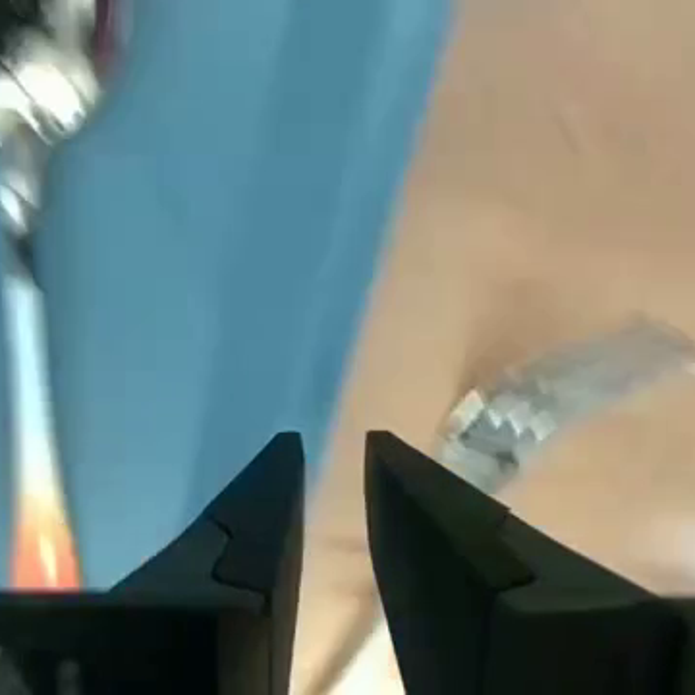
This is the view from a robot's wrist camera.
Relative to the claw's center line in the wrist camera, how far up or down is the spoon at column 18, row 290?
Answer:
up 2.5cm
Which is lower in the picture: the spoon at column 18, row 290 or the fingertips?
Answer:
the fingertips
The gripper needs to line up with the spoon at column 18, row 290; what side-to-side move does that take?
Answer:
left 5.9cm
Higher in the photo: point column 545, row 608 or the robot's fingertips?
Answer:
the robot's fingertips
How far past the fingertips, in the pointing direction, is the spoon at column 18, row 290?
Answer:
1.8cm
